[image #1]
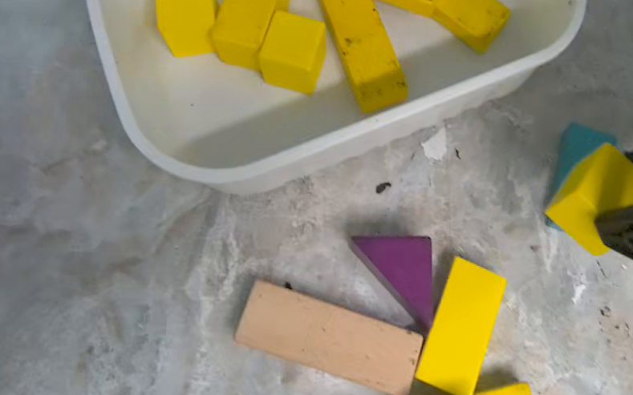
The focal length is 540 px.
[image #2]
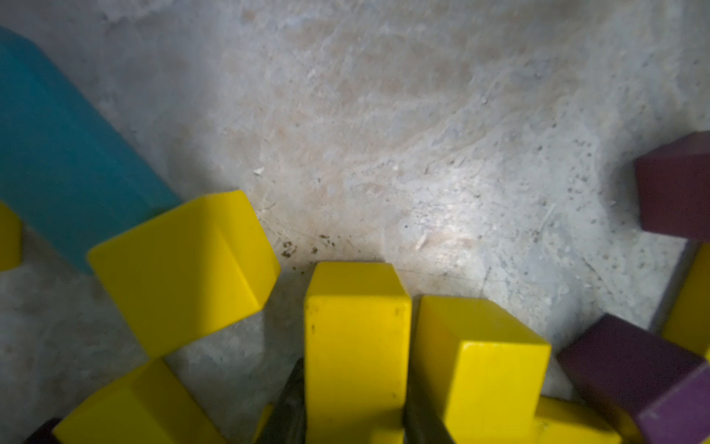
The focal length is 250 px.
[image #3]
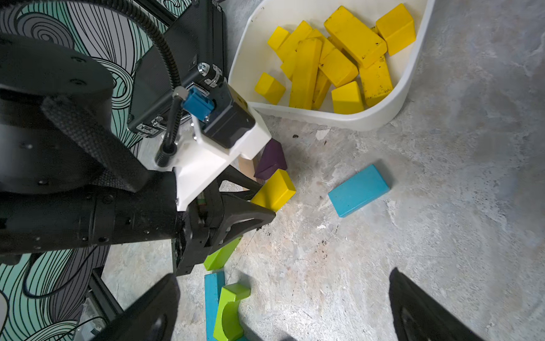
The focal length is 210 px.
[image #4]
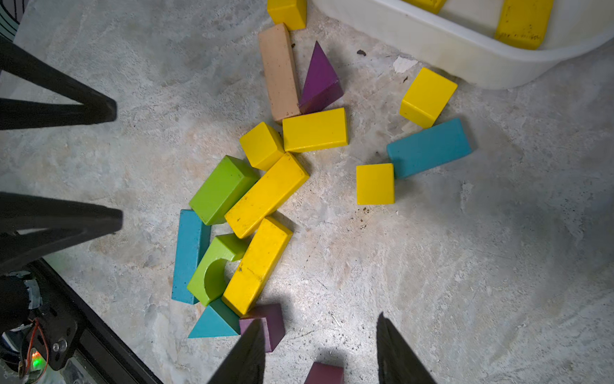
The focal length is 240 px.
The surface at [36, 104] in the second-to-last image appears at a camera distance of 9.4 centimeters.
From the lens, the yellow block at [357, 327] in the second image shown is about 6.5 centimeters away.
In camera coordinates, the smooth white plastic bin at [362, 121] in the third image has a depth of 19.7 centimeters.
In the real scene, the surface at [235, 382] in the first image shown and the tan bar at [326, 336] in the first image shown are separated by 5.1 centimeters, point to point.
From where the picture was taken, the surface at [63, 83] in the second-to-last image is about 10.0 centimeters away.
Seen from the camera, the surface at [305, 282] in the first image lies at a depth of 30.3 centimeters.
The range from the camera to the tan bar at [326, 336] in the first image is 28.0 centimeters.
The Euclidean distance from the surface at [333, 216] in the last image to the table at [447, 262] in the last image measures 10.5 centimeters.
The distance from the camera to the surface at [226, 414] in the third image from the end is 9.9 centimeters.
